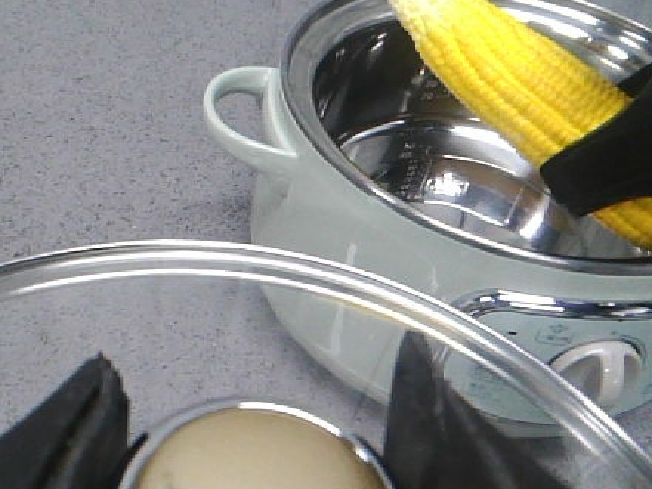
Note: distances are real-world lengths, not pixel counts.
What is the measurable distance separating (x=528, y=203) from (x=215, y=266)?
0.319 m

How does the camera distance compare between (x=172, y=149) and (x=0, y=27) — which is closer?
(x=172, y=149)

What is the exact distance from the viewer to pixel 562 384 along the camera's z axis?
18.1cm

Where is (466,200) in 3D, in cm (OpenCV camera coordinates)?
(9.1, -2.9, 48.4)

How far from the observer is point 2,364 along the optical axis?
1.165ft

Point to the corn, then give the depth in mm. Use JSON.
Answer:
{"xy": [509, 65], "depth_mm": 331}

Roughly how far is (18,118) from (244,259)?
1.223ft

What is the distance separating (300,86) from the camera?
0.340 metres

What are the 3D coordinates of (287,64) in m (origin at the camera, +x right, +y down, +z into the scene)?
(-0.018, -0.085, 0.344)

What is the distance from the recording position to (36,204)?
0.443m

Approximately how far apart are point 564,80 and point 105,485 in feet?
0.938

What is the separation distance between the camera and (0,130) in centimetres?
49.0

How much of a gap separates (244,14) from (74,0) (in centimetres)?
15.0

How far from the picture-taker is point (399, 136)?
46.7 cm

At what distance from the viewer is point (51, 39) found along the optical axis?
583mm

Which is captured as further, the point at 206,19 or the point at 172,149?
the point at 206,19

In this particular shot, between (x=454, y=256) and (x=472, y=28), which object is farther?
(x=472, y=28)

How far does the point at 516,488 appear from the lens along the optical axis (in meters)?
0.084

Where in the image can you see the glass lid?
(22, 288)
